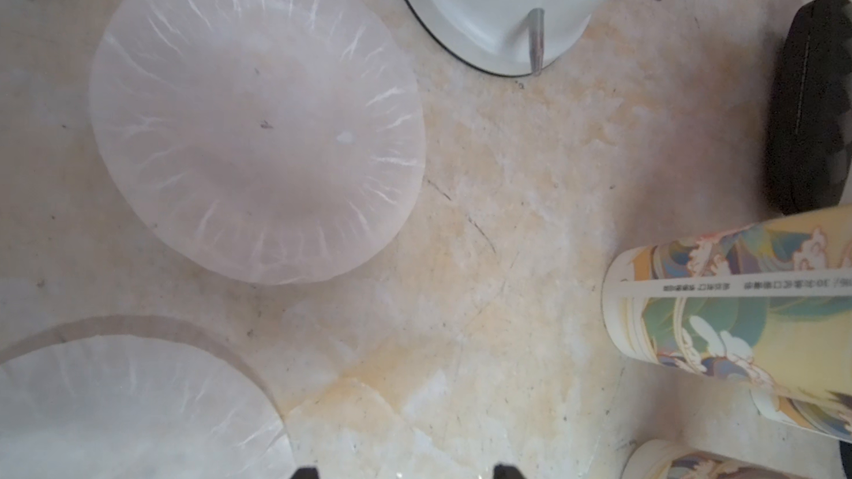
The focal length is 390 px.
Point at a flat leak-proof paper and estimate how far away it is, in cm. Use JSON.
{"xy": [258, 118], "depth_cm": 15.1}
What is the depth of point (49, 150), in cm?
12.7
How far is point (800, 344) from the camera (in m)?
0.14
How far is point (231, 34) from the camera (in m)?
0.15
